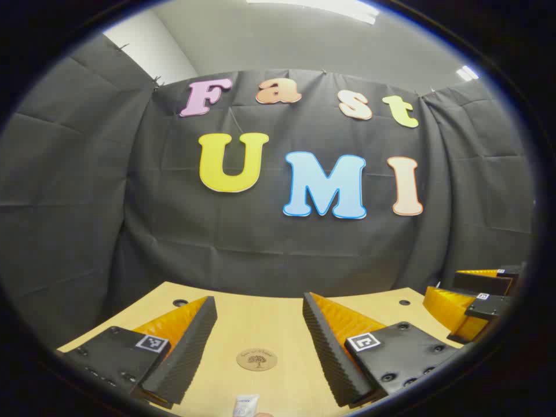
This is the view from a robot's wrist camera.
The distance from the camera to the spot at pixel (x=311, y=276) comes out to 84.9 centimetres.
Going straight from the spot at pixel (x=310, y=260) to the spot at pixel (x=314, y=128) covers 77.8 centimetres.
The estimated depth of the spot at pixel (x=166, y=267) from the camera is 82.6 centimetres.
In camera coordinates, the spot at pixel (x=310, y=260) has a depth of 85.7 centimetres.
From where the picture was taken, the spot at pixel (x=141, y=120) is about 92.5 centimetres away.
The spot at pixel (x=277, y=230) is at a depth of 87.4 centimetres.
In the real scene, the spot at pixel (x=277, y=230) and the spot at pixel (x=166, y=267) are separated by 64.7 centimetres, point to point.
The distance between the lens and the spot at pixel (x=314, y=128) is 91.6 centimetres.
